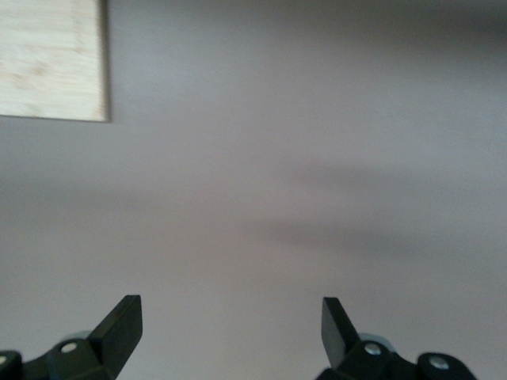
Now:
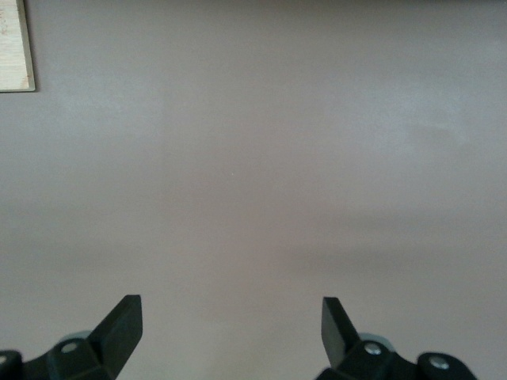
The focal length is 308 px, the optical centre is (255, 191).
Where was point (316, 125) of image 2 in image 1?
[435, 193]
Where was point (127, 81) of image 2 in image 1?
[220, 121]
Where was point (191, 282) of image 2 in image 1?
[261, 345]
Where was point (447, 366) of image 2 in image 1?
on the gripper
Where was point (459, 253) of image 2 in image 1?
out of view
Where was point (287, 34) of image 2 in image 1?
[424, 83]
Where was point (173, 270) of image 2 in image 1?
[244, 331]
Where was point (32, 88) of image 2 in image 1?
[106, 119]
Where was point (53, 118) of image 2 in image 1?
[126, 155]
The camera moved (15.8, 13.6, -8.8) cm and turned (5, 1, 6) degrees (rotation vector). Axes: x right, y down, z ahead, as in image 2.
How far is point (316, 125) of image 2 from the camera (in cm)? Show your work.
In image 1: (435, 193)
Lens distortion: small
With the camera's turn undone = (435, 193) rotated by (-5, -1, -6) degrees = (429, 201)
Shift in x = 429 - 316 = 113 px
Pixels from centre = 429 - 255 = 174 px
Depth = (focal length * move right - pixels from centre * move ahead) / shift = (308 * 15.8 - 174 * (-8.8)) / 113 = (4866.4 - (-1531.2)) / 113 = 6397.6 / 113 = 56.6 cm
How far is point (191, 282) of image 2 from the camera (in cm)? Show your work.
In image 1: (261, 345)
Lens distortion: small
With the camera's turn undone = (261, 345) rotated by (-5, -1, -6) degrees = (274, 379)
Shift in y = 379 - 282 = 97 px
Pixels from centre = 379 - 191 = 188 px
Depth = (focal length * move down - pixels from centre * move ahead) / shift = (308 * 13.6 - 188 * (-8.8)) / 97 = (4188.8 - (-1654.4)) / 97 = 5843.2 / 97 = 60.2 cm
